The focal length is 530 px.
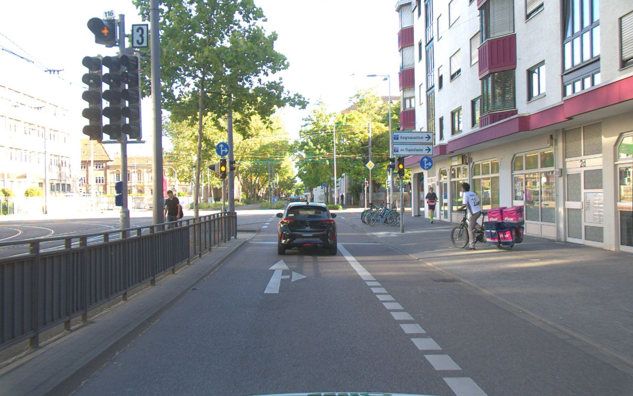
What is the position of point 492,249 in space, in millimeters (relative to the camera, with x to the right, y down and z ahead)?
(4922, 1499, 15310)

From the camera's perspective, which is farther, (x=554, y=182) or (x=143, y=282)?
(x=554, y=182)

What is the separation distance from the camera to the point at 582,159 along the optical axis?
51.8ft

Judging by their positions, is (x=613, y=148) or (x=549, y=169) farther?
(x=549, y=169)

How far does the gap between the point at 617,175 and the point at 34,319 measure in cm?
1392

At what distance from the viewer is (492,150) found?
74.6 ft

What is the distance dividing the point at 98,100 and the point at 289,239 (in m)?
6.66

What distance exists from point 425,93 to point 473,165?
10078 millimetres

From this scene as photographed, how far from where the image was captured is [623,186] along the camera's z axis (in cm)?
1386

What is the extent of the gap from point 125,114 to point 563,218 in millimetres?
13613

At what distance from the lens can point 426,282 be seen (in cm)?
1012

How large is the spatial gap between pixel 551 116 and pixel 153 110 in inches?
431

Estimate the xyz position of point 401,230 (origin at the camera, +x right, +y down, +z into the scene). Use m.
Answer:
(3.56, 1.54, 23.88)

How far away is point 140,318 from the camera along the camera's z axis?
650 centimetres

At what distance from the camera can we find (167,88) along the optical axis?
14.3 m

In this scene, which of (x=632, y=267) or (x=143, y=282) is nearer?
(x=143, y=282)

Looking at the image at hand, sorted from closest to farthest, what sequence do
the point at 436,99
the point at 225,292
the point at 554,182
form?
the point at 225,292 → the point at 554,182 → the point at 436,99

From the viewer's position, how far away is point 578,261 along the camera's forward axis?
12.1m

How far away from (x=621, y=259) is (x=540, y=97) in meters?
7.52

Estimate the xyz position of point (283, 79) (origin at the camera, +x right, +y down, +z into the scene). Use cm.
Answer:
(-119, -343, 1668)

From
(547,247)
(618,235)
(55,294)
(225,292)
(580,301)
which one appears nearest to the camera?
(55,294)

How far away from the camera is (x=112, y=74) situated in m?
8.93

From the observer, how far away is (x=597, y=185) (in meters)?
15.0
